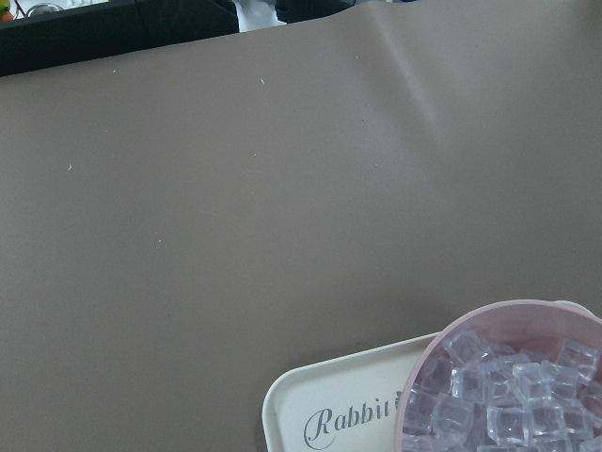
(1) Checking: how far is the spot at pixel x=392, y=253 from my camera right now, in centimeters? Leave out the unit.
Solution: 41.2
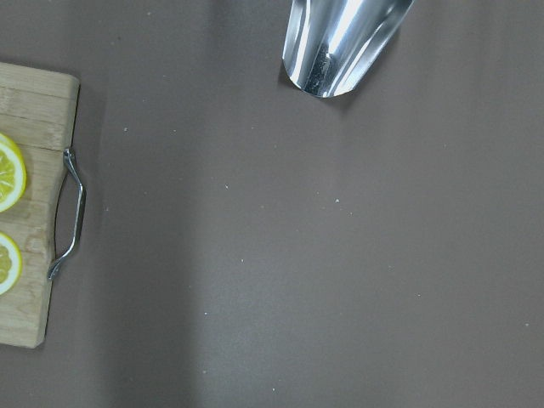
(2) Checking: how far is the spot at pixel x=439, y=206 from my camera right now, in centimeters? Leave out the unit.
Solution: 37.1
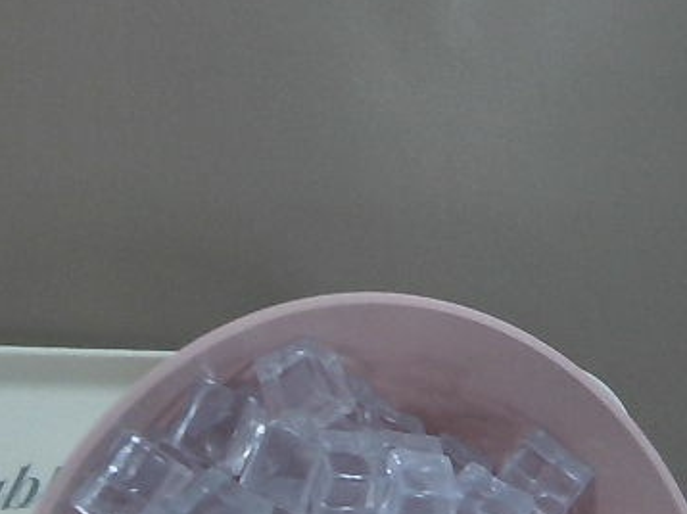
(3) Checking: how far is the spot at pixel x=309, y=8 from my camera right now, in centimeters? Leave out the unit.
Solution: 39.8
